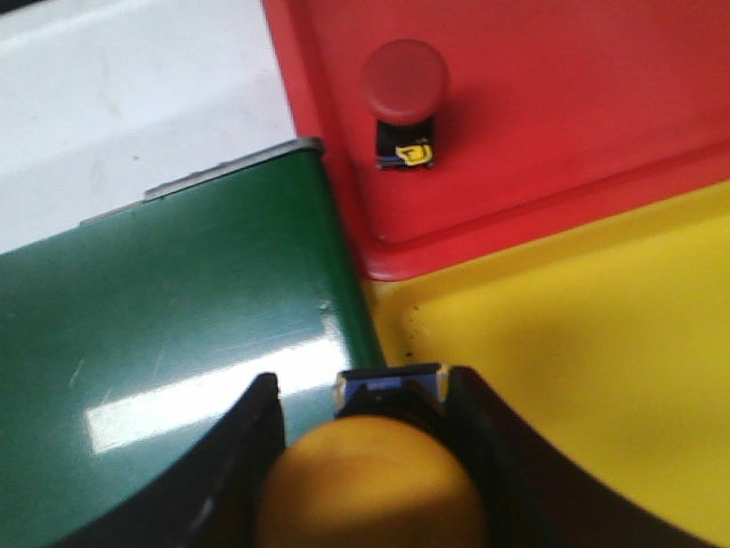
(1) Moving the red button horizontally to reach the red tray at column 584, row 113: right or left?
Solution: Right
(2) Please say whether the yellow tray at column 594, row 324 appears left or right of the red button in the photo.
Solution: Right
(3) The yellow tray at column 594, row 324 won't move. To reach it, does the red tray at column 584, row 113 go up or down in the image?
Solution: Down
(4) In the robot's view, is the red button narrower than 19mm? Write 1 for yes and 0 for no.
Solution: 0
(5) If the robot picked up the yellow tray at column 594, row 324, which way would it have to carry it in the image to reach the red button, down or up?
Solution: Up
